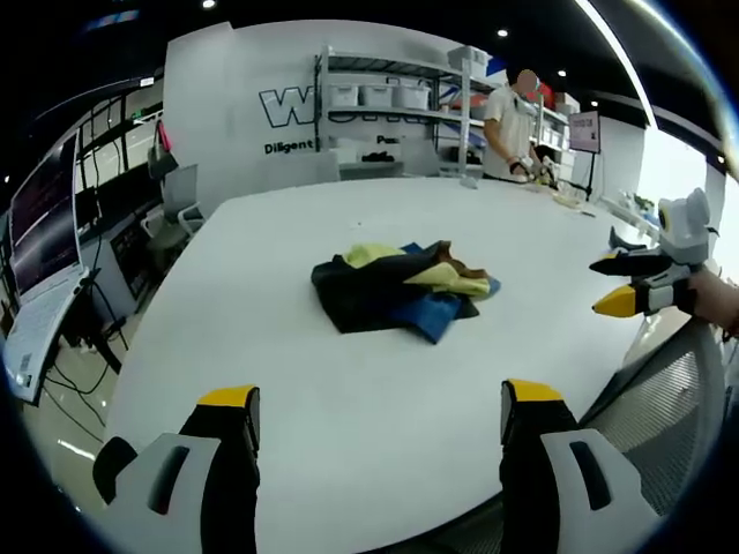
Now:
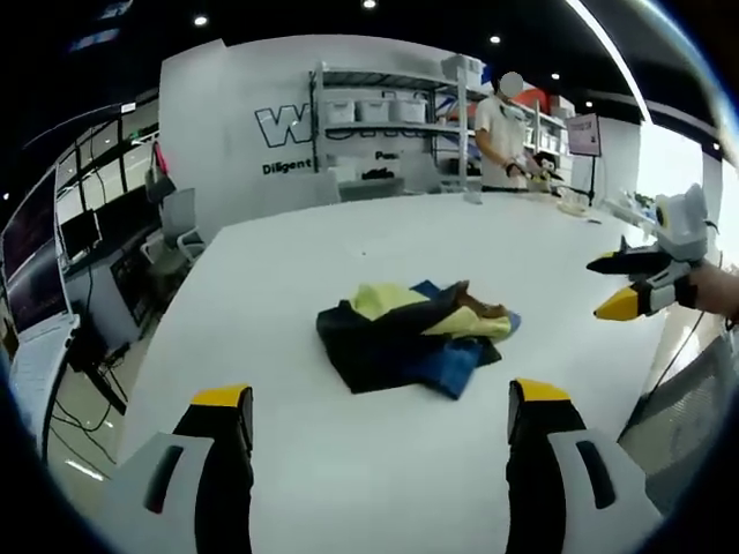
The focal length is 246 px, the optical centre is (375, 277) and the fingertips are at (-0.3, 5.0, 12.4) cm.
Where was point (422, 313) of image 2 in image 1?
[405, 264]
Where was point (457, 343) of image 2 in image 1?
[438, 296]
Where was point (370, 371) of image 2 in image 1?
[356, 313]
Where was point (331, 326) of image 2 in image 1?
[323, 274]
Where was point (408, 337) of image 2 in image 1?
[391, 285]
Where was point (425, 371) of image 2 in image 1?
[406, 315]
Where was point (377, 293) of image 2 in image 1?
[367, 250]
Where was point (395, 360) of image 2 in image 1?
[379, 305]
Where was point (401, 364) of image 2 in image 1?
[384, 309]
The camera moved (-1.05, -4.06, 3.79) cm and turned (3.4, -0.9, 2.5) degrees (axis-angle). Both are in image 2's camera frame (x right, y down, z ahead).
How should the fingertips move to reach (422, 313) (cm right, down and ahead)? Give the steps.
Same point in image 1: (405, 264)
Lens distortion: small
Corrected for the turn = (405, 264) rotated by (-3.4, 0.9, -2.5) degrees = (409, 277)
Disparity in y = 277 - 313 = -36 px
Pixels from centre = 277 - 277 = 0 px
Depth = (focal length * move down - pixels from centre * move ahead) / disparity = (246 * (-4.06) - 0 * 3.79) / (-36) = (-998.76 - 0) / (-36) = -998.76 / (-36) = 27.7 cm
Right of the camera = (x - centre x) * depth / focal length = (422 - 375) * 27.7 / 246 = 5.3 cm
Down from the camera = (y - centre y) * depth / focal length = (313 - 277) * 27.7 / 246 = 4.1 cm
From the fingertips = (right, down, depth) - fingertips = (5.3, 4.1, 27.7) - (-0.3, 5.0, 12.4) = (5.6, -0.9, 15.3) cm
Between the fingers? no
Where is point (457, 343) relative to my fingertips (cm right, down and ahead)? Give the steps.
Same point in image 1: (438, 296)
Lens distortion: too large to triangulate
Depth ~ 28.7 cm
Right of the camera ~ 10.3 cm
Down from the camera ~ 8.3 cm
From the fingertips = (right, down, depth) - fingertips = (10.3, 8.3, 28.7) - (-0.3, 5.0, 12.4) = (10.6, 3.3, 16.3) cm
Between the fingers? no
